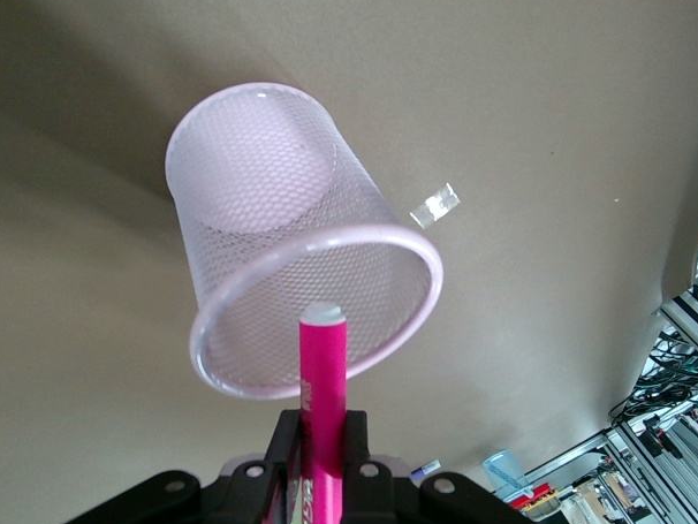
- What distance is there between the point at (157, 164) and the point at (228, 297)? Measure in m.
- About 0.099 m.
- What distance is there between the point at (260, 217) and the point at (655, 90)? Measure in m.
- About 0.292 m.
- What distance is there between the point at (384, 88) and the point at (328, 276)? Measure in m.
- About 0.091 m.
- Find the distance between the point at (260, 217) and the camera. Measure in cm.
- That's 13.4 cm.
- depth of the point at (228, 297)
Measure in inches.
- About 4.8 in.
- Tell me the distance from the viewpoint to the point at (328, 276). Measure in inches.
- Maybe 8.3 in.
